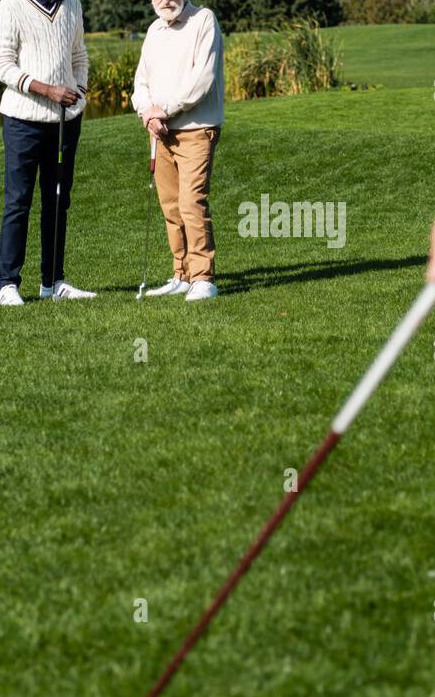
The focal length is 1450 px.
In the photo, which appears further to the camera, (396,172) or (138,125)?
(138,125)

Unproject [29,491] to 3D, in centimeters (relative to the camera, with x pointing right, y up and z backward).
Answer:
(-65, -50, -514)

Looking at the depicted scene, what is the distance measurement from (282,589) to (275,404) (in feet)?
7.92

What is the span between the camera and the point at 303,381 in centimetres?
684

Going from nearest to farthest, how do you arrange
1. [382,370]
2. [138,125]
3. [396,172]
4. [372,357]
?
[382,370] < [372,357] < [396,172] < [138,125]

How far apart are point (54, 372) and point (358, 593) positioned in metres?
3.67

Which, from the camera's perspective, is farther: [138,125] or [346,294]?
[138,125]

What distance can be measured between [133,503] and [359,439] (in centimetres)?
108

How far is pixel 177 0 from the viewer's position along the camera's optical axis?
9.66 m

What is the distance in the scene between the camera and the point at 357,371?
23.0ft

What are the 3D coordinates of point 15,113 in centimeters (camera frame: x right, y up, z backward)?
(-133, 155, -960)

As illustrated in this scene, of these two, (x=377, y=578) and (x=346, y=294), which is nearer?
(x=377, y=578)

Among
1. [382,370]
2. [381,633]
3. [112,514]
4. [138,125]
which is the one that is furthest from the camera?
[138,125]

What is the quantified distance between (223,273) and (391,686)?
807cm

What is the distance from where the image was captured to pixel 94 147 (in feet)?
63.9

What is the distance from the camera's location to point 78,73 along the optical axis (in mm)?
9957

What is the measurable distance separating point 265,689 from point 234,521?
1314 millimetres

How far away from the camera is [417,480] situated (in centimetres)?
499

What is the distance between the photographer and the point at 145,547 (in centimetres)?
444

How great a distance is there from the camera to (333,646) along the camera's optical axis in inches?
140

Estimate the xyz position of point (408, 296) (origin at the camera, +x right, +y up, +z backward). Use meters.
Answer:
(1.24, 0.34, -9.42)

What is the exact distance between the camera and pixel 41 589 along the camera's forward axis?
13.6 ft

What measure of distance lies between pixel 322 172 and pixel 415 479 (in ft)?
41.3
